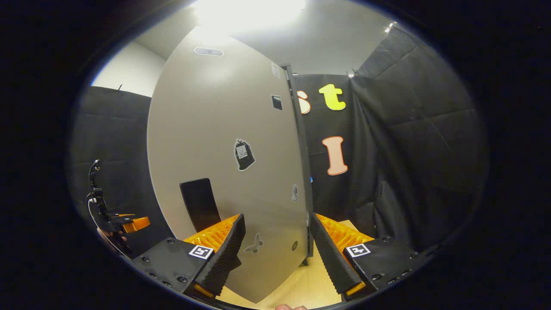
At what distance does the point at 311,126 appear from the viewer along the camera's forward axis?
0.946 m

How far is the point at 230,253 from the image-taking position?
3.24 inches

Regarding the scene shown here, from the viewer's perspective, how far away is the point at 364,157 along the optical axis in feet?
2.959

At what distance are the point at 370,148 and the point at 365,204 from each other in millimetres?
501

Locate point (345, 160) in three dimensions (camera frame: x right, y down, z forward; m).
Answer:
(0.525, 0.020, 0.948)

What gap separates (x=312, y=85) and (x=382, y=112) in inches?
23.69

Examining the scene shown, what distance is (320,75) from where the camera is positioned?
97.9cm

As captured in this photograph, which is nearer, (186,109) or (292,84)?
(186,109)

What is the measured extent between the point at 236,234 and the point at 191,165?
3.72 inches

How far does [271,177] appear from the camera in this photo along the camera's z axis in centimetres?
26.6

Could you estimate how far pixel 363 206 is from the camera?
87.9cm

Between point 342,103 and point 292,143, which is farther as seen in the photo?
point 342,103

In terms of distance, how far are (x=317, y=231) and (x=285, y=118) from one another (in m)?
0.293

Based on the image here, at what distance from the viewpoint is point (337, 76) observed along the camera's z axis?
38.35 inches

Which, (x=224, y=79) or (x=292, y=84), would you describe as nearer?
(x=224, y=79)

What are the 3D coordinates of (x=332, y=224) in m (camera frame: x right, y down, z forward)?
(0.054, 0.071, 0.110)

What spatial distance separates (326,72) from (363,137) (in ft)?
2.461

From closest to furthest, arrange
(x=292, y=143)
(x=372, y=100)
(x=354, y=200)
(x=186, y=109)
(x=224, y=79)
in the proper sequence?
1. (x=186, y=109)
2. (x=224, y=79)
3. (x=292, y=143)
4. (x=372, y=100)
5. (x=354, y=200)

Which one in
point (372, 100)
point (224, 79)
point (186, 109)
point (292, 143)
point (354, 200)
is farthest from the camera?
point (354, 200)

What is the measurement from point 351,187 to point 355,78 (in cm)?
106.2

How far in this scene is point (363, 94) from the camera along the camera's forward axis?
2.692 ft

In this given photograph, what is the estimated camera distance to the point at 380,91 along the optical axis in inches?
23.96

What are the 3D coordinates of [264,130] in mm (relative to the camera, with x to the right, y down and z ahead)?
(-23, -60, 256)
